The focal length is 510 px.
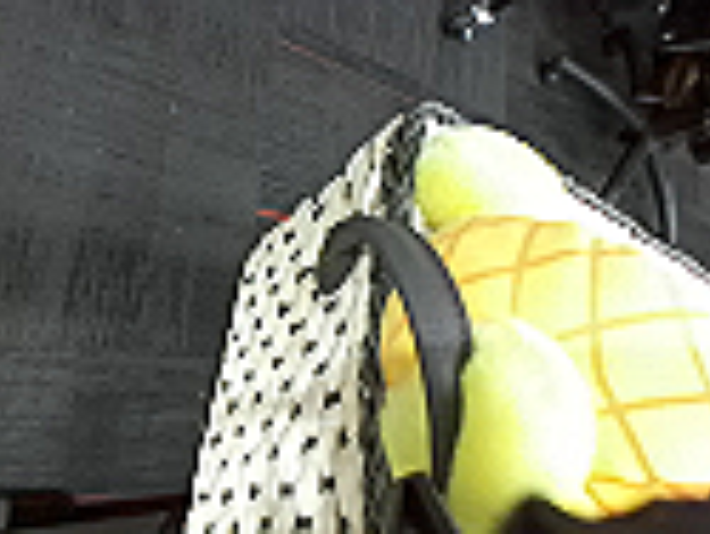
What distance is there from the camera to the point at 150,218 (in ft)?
2.498

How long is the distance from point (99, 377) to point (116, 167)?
0.301 metres

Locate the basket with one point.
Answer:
(292, 411)

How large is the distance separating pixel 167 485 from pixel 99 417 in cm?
14.0

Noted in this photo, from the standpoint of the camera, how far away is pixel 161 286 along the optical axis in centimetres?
75.7

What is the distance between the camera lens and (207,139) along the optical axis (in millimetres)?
831

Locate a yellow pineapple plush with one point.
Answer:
[570, 355]

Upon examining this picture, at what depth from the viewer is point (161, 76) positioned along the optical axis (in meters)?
0.801

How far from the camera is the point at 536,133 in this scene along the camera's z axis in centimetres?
136.2

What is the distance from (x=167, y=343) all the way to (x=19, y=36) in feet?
1.521

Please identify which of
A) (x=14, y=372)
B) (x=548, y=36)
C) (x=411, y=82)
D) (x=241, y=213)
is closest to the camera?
(x=14, y=372)

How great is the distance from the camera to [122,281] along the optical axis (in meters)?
0.727

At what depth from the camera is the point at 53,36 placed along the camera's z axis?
719mm

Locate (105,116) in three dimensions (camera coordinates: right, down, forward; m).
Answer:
(-0.363, -0.219, 0.744)

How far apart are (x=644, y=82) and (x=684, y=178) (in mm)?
551

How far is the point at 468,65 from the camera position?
48.67 inches

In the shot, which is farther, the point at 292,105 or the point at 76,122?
the point at 292,105

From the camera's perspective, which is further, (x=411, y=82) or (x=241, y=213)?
(x=411, y=82)

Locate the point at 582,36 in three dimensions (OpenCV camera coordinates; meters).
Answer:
(0.695, -0.704, 1.567)
